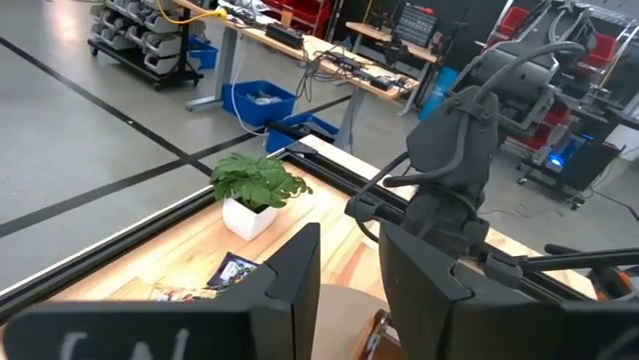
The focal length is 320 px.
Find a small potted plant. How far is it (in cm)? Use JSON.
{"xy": [254, 183], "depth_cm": 45.5}
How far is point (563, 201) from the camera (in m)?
3.48
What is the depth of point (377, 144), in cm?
326.6
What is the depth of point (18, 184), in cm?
152.1
